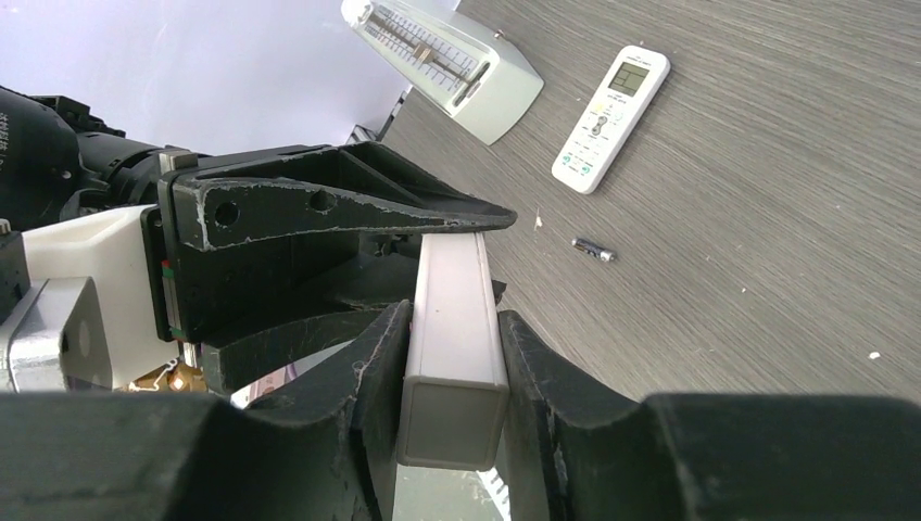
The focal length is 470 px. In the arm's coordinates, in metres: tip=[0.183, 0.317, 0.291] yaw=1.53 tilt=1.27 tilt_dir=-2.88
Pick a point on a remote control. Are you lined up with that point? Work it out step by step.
Remote control: at (612, 118)
Going straight down, the gripper lands at: (722, 357)
Error right in the picture ≈ -0.054 m
Error up in the picture ≈ 0.206 m
Picture right, in the arm's axes = (cos(yaw), sin(yaw)) = (cos(1.53), sin(1.53)) = (0.041, 0.999)
Picture up, in the arm's axes = (-sin(yaw), cos(yaw)) = (-0.999, 0.041)
Move = error right × picture right + error up × picture up = -0.054 × (0.041, 0.999) + 0.206 × (-0.999, 0.041) = (-0.208, -0.045) m
Target = tip + move = (0.183, 0.317) + (-0.208, -0.045) = (-0.025, 0.272) m
Distance to move = √((-0.208)² + (-0.045)²) = 0.213 m
Lined up (within 0.02 m)? 0.213 ≥ 0.02, so no
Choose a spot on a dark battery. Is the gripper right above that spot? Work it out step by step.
Dark battery: at (594, 250)
Going straight down, the gripper lands at: (722, 357)
Error right in the picture ≈ -0.090 m
Error up in the picture ≈ 0.097 m
Picture right, in the arm's axes = (cos(yaw), sin(yaw)) = (cos(1.53), sin(1.53)) = (0.041, 0.999)
Picture up, in the arm's axes = (-sin(yaw), cos(yaw)) = (-0.999, 0.041)
Move = error right × picture right + error up × picture up = -0.090 × (0.041, 0.999) + 0.097 × (-0.999, 0.041) = (-0.101, -0.086) m
Target = tip + move = (0.183, 0.317) + (-0.101, -0.086) = (0.082, 0.231) m
Distance to move = √((-0.101)² + (-0.086)²) = 0.133 m
Lined up (within 0.02 m)? 0.133 ≥ 0.02, so no
